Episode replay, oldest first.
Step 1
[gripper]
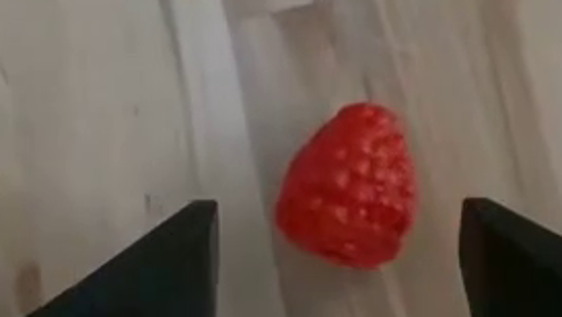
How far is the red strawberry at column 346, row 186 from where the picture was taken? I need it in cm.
10.9 centimeters
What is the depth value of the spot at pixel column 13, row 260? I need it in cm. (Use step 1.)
12.8 centimeters
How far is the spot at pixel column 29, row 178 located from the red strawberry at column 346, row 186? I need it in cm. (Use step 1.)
6.3 centimeters
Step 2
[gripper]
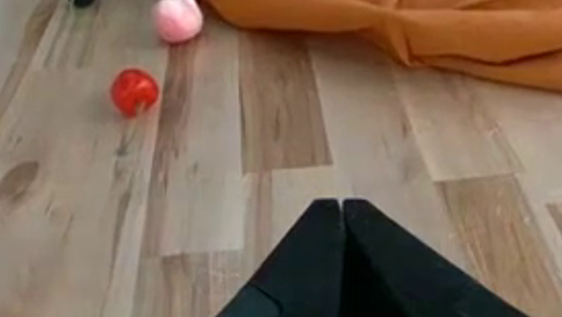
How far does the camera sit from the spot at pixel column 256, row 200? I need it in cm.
31.1 centimeters
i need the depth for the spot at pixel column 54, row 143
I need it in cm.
35.4 centimeters
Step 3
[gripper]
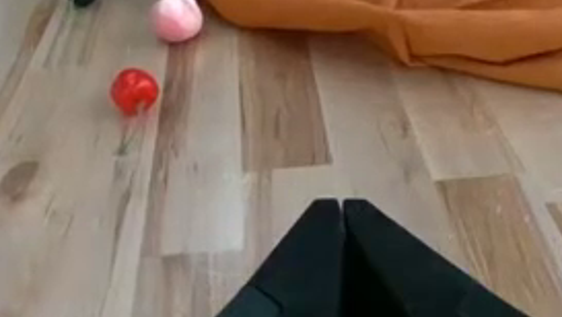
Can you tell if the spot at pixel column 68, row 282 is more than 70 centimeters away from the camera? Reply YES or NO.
NO
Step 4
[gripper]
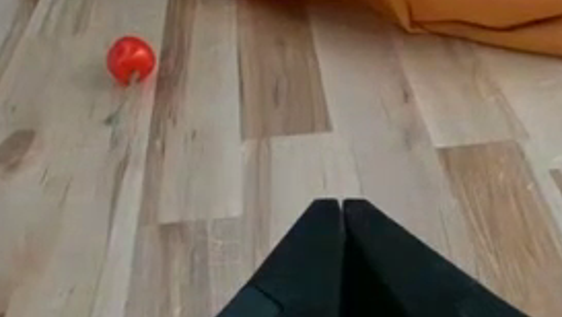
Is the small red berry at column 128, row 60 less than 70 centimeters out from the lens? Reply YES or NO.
YES
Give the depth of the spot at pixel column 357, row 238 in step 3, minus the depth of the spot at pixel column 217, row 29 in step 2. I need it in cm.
-35.1 centimeters
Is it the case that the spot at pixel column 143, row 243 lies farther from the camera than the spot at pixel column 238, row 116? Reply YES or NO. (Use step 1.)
NO
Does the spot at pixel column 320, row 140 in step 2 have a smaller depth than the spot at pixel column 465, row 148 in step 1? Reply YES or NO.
NO
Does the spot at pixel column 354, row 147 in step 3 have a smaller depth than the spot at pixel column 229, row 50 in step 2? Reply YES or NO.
YES
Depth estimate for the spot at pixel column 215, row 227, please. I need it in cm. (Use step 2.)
29.9 centimeters
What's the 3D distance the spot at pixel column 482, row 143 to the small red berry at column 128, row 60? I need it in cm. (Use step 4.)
18.6 centimeters
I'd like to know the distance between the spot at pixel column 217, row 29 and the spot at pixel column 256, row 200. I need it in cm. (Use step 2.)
17.0 centimeters
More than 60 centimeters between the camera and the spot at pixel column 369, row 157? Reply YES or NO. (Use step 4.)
NO
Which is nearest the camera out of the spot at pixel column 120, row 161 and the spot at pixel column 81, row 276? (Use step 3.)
The spot at pixel column 81, row 276
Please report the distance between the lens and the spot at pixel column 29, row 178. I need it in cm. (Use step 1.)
13.0 centimeters
